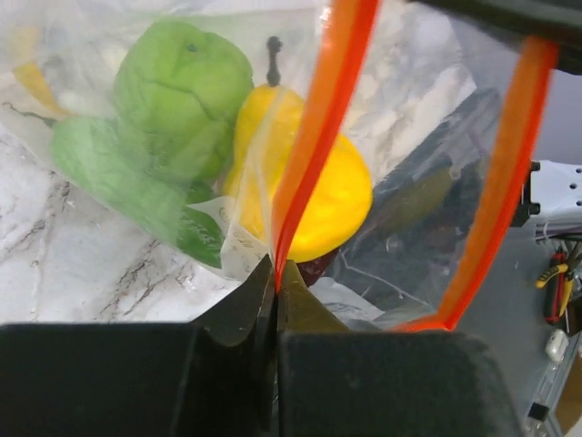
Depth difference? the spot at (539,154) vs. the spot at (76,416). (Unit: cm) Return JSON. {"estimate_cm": 62.3}
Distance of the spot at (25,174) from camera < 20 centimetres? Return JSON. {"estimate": false}
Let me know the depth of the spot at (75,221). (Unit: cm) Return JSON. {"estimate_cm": 28.2}
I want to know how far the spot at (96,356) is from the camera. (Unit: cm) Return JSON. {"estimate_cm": 3.2}
